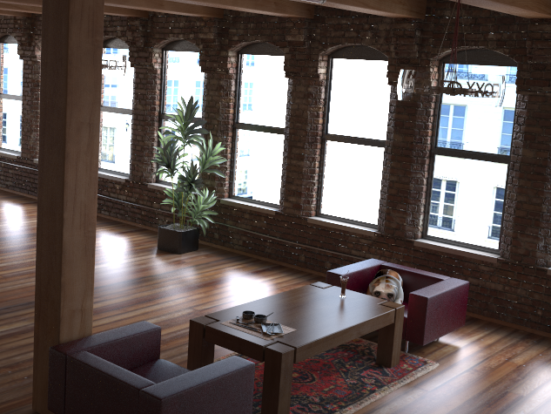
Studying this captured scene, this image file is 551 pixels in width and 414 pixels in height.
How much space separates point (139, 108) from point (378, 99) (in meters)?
3.95

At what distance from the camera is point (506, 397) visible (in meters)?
6.43

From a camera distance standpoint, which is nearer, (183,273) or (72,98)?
(72,98)

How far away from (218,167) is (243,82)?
3.99 ft

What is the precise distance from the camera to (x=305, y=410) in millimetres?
5801

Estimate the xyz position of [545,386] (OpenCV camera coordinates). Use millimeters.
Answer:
(2253, 1500, 6721)

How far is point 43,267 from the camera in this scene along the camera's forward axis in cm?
519

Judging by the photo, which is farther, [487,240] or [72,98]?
[487,240]

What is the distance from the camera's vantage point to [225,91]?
34.1 feet

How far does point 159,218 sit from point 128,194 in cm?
76

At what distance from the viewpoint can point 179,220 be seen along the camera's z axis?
11107mm

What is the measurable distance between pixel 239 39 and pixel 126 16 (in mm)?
1978

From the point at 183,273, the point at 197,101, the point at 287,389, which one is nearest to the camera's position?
the point at 287,389

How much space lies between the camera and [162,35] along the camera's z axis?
430 inches

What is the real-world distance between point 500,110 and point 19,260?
5.82 m

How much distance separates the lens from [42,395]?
17.5 feet

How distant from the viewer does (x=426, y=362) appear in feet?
22.9

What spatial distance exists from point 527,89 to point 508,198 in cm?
113

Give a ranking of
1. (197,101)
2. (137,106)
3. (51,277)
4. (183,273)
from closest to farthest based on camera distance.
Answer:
1. (51,277)
2. (183,273)
3. (197,101)
4. (137,106)

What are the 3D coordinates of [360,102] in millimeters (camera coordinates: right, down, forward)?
(1017, -1255, 9306)

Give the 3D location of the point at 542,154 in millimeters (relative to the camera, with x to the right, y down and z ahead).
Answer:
(2648, -525, 7878)

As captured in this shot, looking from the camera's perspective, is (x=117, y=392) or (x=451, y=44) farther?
(x=451, y=44)

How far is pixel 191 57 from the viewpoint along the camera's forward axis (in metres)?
10.9
